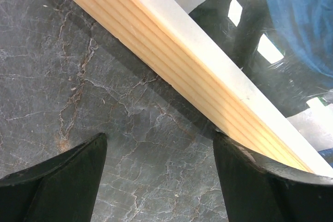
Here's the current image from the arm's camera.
Q: From the tips of the fingers, how far is it to the frame bar near [185, 60]?
A: 6.2 centimetres.
